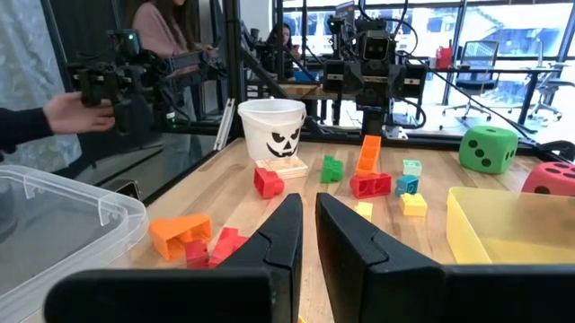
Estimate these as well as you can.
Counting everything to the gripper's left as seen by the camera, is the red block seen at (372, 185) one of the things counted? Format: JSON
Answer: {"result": "no"}
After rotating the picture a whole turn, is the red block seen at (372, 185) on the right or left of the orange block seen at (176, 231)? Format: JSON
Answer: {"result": "right"}
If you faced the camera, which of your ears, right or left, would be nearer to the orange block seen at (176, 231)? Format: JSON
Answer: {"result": "right"}
